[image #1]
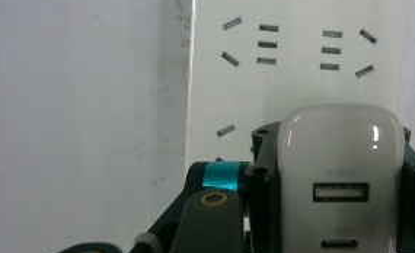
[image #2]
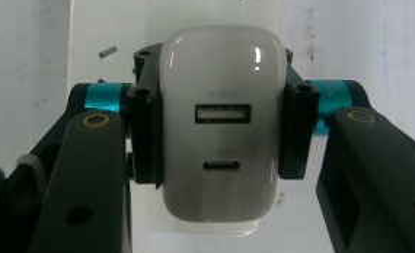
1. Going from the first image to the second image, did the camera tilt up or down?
down
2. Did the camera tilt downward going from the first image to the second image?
yes
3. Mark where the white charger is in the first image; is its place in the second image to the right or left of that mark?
left
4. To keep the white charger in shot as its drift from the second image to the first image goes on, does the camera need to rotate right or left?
right
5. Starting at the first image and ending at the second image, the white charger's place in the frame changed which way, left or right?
left
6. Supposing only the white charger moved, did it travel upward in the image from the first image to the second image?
yes
